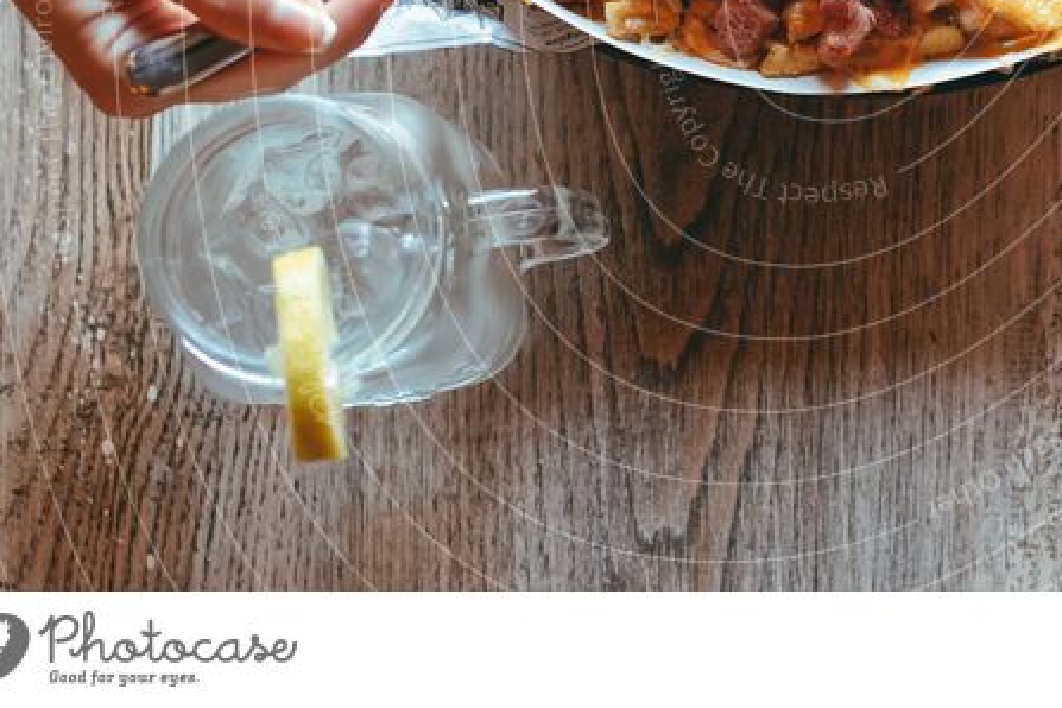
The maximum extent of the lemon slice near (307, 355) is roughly 5.0 centimeters.
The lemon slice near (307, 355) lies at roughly 58.0 centimeters from the camera.
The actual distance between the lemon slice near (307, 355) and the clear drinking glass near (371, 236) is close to 6.3 centimeters.
